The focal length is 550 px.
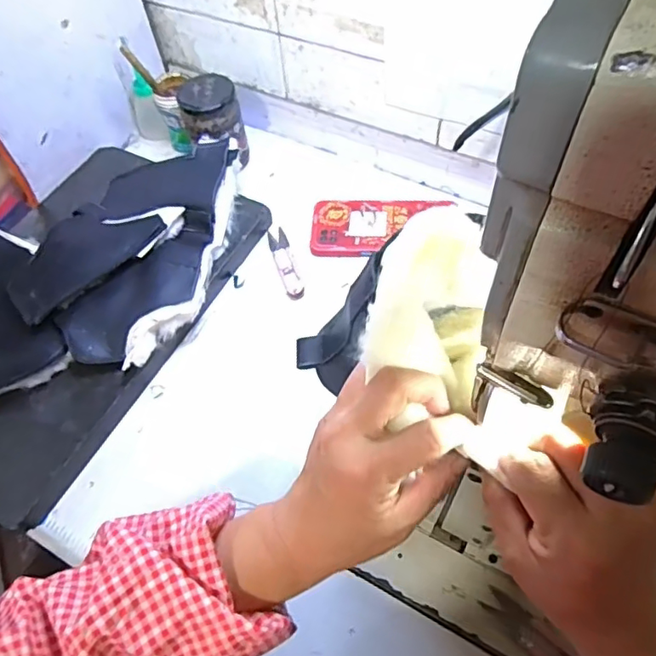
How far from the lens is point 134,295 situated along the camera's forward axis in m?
0.552

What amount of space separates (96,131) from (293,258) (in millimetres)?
300

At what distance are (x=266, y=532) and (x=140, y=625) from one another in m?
0.073

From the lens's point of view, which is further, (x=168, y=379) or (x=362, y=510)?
(x=168, y=379)

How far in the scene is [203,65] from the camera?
717 mm

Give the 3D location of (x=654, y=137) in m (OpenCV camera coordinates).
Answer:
(0.063, -0.036, 0.107)

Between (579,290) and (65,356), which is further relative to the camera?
(65,356)

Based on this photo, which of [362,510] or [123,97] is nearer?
[362,510]

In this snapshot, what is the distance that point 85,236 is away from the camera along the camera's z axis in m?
0.576

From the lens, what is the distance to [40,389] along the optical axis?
20.56 inches

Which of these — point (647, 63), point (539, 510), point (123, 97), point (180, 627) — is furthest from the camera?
point (123, 97)

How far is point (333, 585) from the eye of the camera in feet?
1.417

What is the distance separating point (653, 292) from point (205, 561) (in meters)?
0.234

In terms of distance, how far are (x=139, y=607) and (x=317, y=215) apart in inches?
17.89

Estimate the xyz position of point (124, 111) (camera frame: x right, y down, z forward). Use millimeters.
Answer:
(-255, -270, 703)

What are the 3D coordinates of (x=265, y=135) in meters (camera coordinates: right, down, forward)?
(-0.081, -0.248, 0.725)

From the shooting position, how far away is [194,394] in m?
0.541

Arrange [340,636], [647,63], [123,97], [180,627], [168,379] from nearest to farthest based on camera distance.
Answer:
[647,63] → [180,627] → [340,636] → [168,379] → [123,97]

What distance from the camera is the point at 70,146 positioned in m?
0.659

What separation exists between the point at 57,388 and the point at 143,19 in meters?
0.454

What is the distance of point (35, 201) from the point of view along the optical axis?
0.648 metres

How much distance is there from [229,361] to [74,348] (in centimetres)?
14.3

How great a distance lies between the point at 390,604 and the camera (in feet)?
1.394
